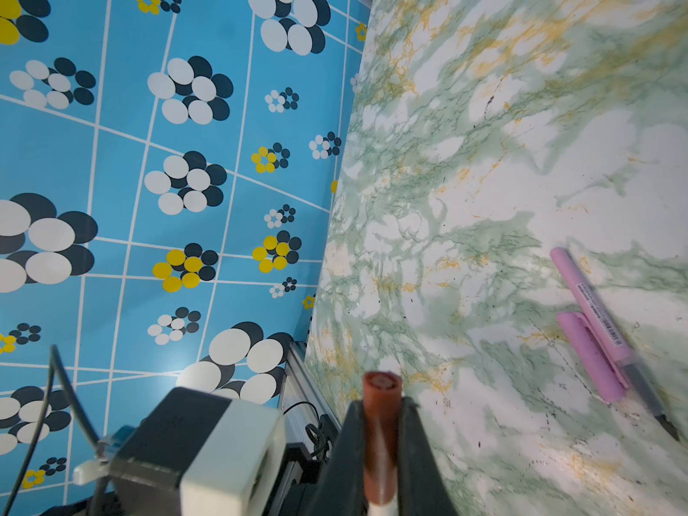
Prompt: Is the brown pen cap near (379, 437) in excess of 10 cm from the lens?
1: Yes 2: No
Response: 2

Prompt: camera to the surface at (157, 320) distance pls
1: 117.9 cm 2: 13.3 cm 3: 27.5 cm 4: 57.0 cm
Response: 4

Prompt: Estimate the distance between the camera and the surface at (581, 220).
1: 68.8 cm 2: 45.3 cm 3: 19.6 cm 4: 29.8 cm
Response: 3

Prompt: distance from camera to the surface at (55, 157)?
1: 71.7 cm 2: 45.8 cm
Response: 2

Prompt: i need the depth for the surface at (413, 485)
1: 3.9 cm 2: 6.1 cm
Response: 2

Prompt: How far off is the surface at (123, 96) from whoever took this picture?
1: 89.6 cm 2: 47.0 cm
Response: 2

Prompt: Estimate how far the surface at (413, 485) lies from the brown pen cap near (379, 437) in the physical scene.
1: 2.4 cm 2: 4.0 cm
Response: 1

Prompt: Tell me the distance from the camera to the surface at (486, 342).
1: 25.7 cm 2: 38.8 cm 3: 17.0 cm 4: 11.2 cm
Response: 1

